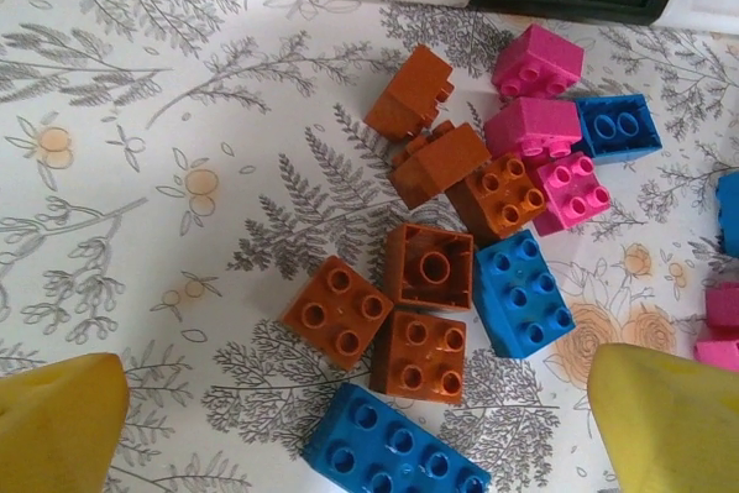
Input: For a person standing where the camera is and facing the same way, which hand, right or left, is nearer to the blue brick at column 520, row 307?
Output: right
Input: If the blocky orange-brown lego at column 339, row 310 shifted slightly left in the frame, would the horizontal distance between the blocky orange-brown lego at column 339, row 310 and the blue brick at column 520, row 307 shrink?
Output: no
